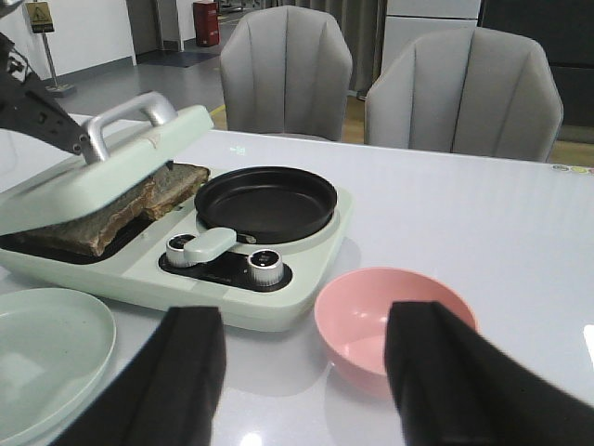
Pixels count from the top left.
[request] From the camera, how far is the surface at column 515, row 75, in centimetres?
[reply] Close to 116 cm.
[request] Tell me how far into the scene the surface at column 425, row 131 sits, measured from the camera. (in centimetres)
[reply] Roughly 129 cm.
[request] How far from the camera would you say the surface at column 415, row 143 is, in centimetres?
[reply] Around 130 cm.
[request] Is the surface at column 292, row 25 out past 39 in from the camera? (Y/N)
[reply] Y.
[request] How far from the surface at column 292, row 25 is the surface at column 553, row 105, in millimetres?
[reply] Around 1003 mm.
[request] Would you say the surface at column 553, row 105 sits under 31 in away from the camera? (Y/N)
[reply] N.
